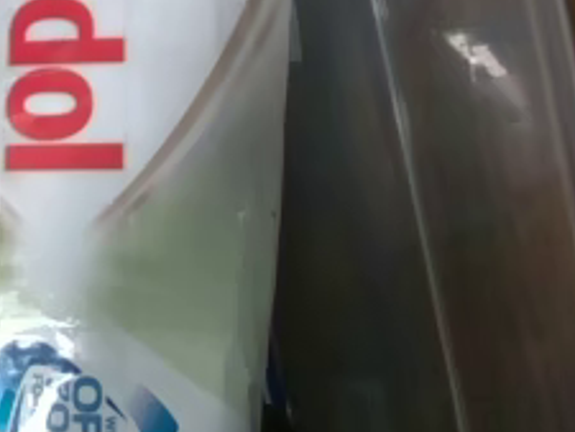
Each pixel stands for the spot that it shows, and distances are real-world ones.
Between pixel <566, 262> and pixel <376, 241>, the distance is 6.1 centimeters.
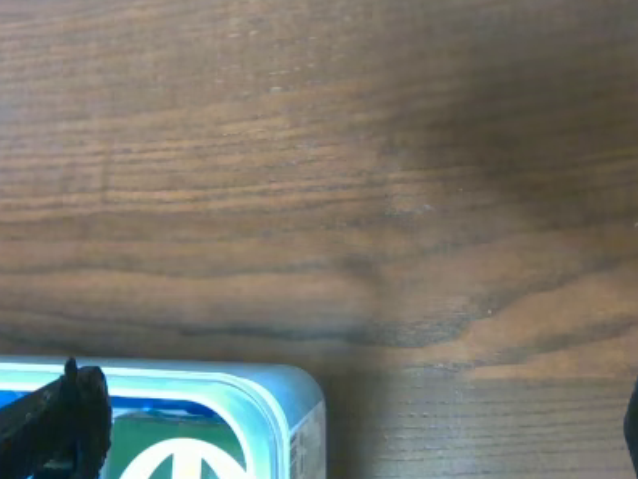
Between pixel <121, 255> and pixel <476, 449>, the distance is 18.5 centimeters.
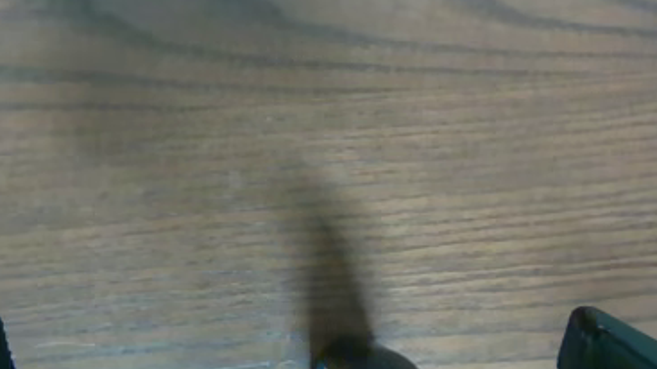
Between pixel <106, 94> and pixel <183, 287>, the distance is 9.9 centimeters.
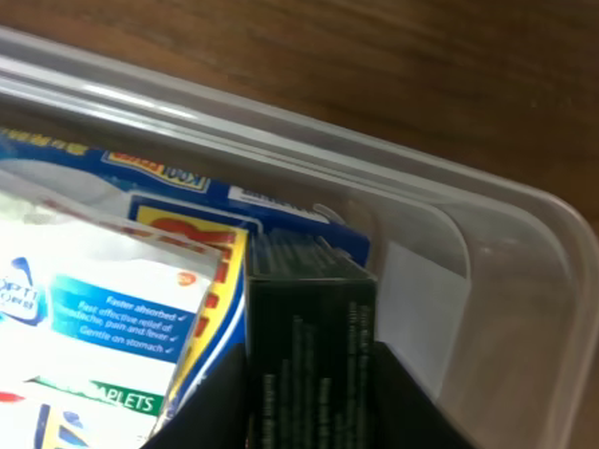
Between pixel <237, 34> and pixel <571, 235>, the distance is 16.3 centimeters.
